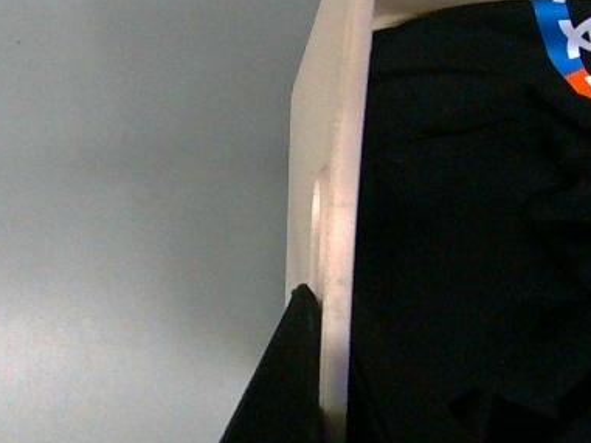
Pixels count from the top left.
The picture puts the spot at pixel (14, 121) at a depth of 33 centimeters.
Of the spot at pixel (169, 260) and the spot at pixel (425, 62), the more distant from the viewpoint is the spot at pixel (169, 260).
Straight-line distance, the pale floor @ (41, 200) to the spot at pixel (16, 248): 3 centimeters.
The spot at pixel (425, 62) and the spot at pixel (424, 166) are 5 centimeters apart.
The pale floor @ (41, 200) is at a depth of 33 centimeters.
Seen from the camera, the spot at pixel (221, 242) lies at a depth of 34 centimeters.
